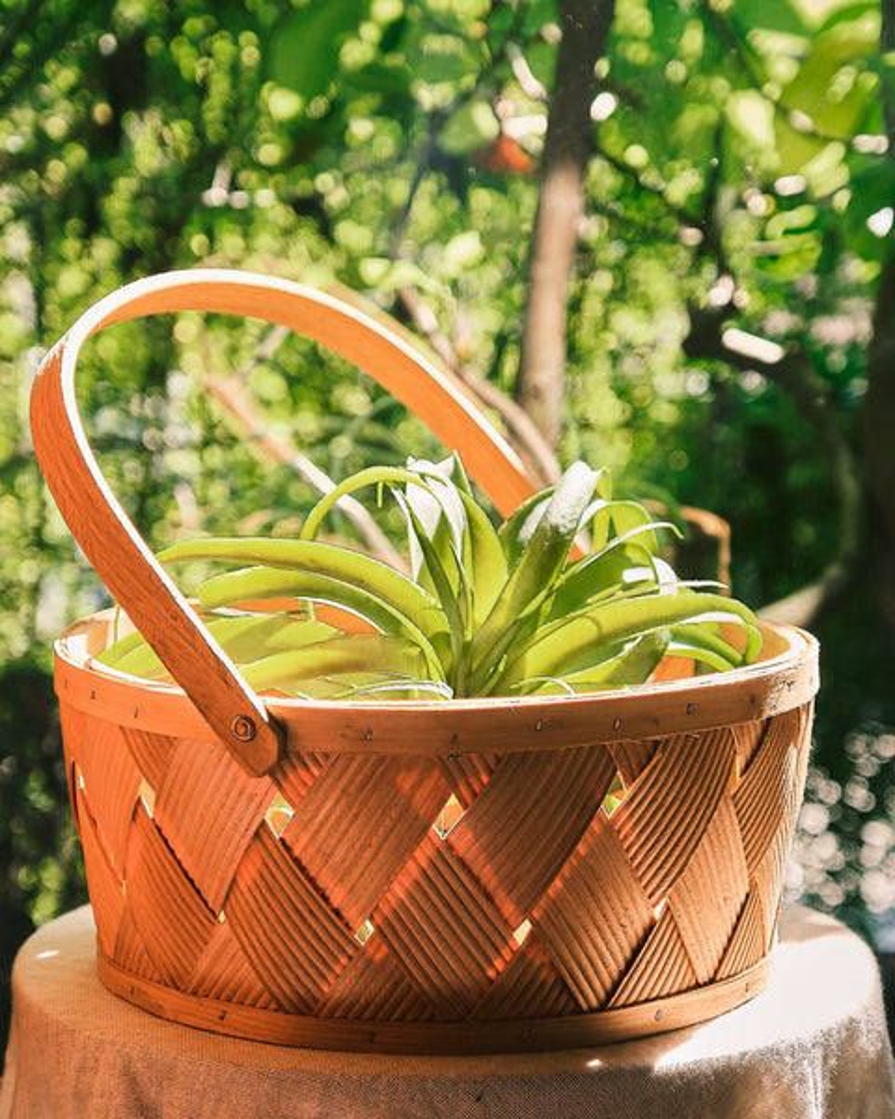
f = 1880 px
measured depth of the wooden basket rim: 75 cm
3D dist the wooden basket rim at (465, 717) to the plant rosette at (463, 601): 15 cm
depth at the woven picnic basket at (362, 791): 76 cm
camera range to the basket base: 79 cm
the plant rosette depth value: 89 cm
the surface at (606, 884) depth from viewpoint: 79 cm
